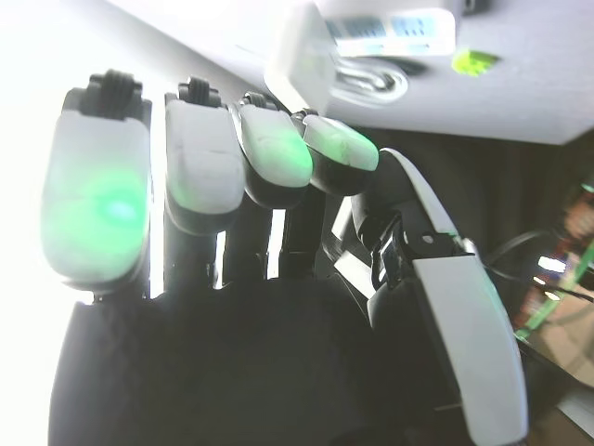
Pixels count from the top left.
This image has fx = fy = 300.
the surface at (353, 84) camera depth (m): 0.43
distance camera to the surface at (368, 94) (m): 0.44
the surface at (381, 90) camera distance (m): 0.42
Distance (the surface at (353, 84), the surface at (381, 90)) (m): 0.04
